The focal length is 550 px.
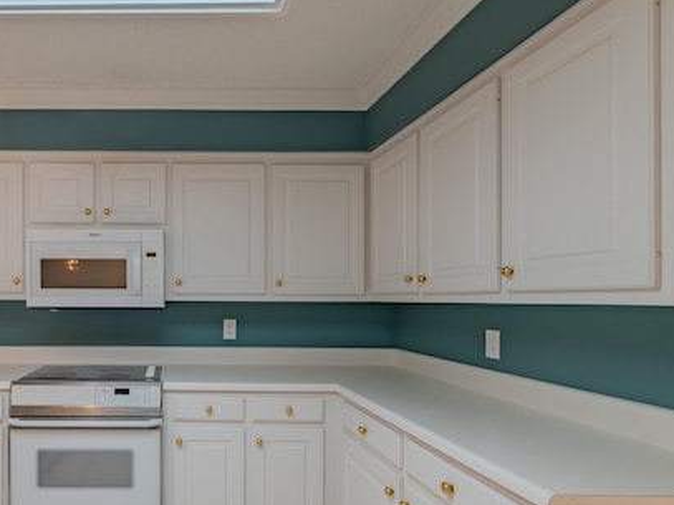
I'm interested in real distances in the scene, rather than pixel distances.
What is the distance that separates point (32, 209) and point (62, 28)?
3.35 feet

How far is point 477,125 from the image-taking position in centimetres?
192

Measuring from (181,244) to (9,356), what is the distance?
123 cm

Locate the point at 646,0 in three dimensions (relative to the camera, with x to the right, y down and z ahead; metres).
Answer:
(0.64, -0.52, 1.27)

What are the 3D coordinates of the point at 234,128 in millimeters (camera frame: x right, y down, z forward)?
(-593, -709, 3127)

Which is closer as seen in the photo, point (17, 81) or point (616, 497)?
point (616, 497)

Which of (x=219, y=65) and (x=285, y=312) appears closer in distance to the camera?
(x=219, y=65)

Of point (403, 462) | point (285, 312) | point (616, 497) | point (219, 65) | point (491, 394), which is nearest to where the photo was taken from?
point (616, 497)

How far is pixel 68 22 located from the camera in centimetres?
216

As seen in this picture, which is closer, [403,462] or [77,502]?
[403,462]

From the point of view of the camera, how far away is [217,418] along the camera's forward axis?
2575mm

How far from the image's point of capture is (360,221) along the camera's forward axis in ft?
9.99

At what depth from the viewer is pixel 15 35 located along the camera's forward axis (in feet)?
7.33

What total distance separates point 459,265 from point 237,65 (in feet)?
4.90

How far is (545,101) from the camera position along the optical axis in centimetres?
159

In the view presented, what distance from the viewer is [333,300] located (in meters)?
3.03

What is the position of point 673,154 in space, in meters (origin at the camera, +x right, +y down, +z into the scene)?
(0.66, -0.19, 1.21)

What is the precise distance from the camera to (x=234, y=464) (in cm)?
257

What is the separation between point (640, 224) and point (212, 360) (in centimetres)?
239

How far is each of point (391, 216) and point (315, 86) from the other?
0.89m

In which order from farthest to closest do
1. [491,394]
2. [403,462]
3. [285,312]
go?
[285,312] → [491,394] → [403,462]

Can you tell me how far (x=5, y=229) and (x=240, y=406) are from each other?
1573 millimetres

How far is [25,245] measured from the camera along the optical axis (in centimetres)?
271
